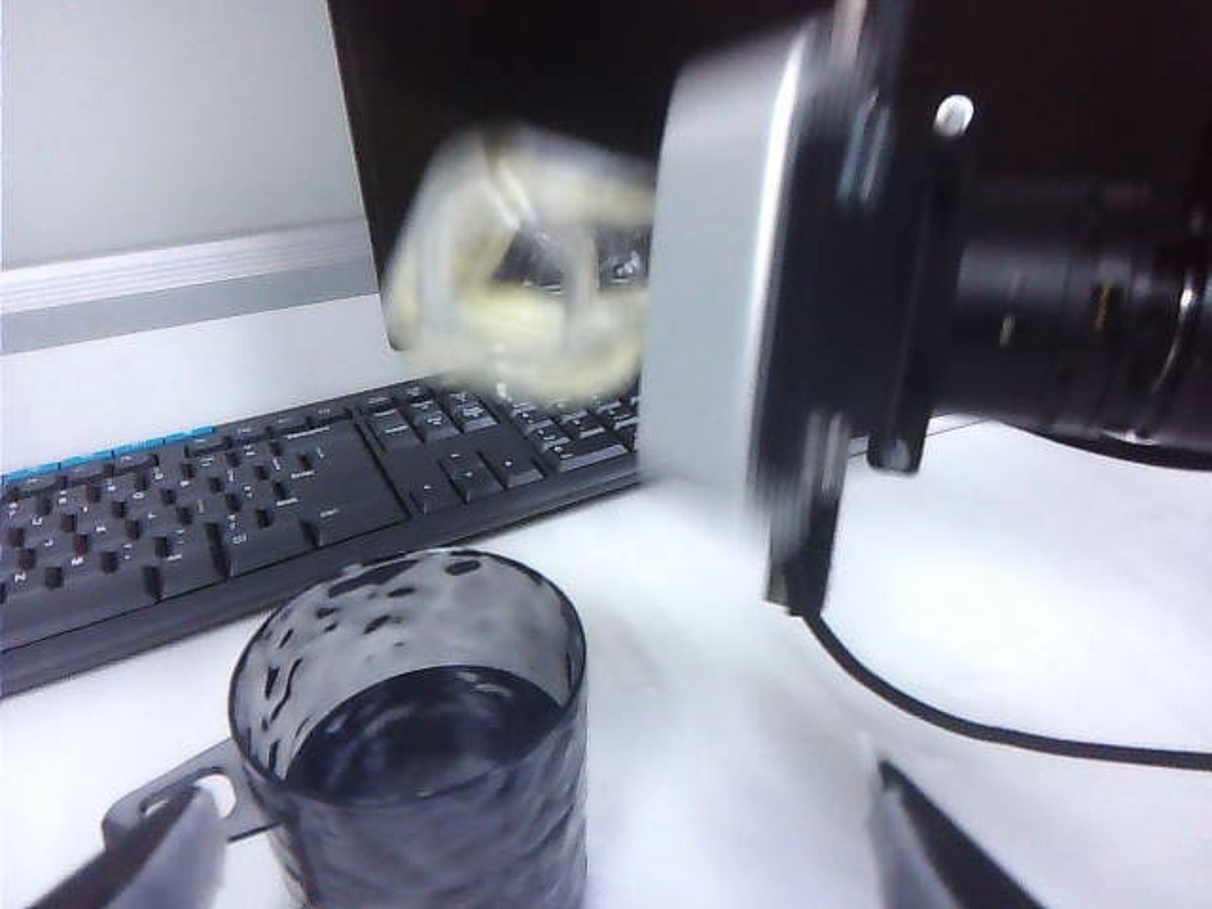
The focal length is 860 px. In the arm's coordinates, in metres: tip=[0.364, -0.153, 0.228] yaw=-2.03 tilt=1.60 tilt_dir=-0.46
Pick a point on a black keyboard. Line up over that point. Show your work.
Black keyboard: pixel (245, 493)
Spot straight below the gripper: below the image
Offset right in the image: about -0.157 m
Offset up in the image: about 0.256 m
Image right, in the arm's axes = (cos(yaw), sin(yaw)) = (cos(-2.03), sin(-2.03)) = (-0.443, -0.896)
Image up, in the arm's axes = (-sin(yaw), cos(yaw)) = (0.896, -0.443)
Move = offset right * image right + offset up * image up = -0.157 * (-0.443, -0.896) + 0.256 * (0.896, -0.443) = (0.299, 0.027) m
New position = tip + move = (0.364, -0.153) + (0.299, 0.027) = (0.663, -0.126) m
Length of the move = sqrt(0.299^2 + 0.027^2) = 0.300 m
Lined up before moving (within 0.02 m)? 0.300 >= 0.02, so no
